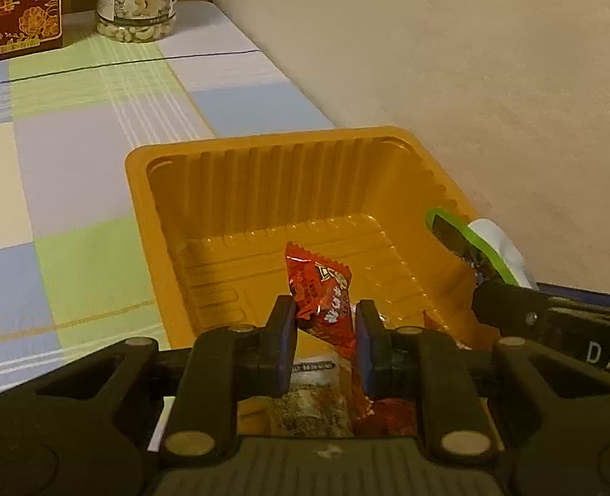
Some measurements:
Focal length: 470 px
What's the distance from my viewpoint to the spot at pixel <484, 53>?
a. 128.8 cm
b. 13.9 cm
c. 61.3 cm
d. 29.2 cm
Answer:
d
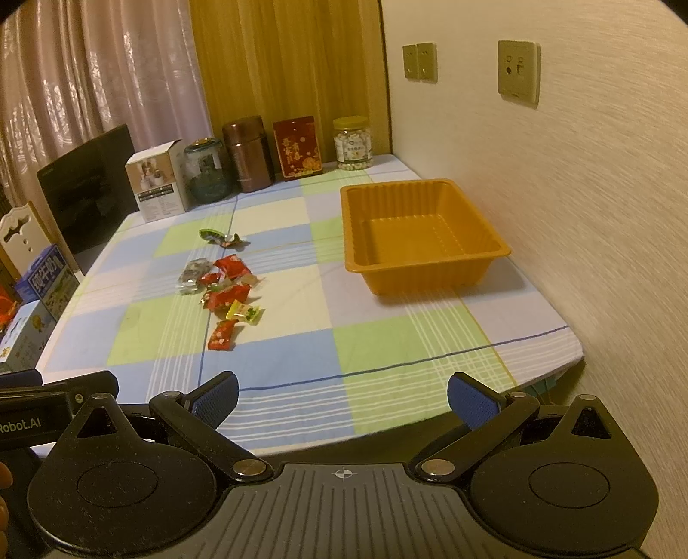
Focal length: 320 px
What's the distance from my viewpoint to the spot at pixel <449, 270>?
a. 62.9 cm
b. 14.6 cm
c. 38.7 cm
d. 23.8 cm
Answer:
c
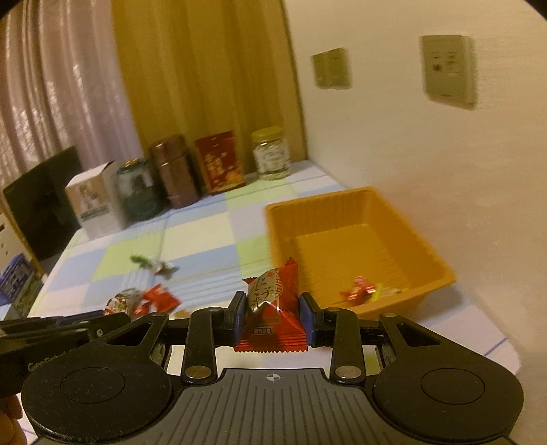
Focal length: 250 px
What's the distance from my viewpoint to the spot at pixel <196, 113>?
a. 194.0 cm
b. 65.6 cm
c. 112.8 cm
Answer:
b
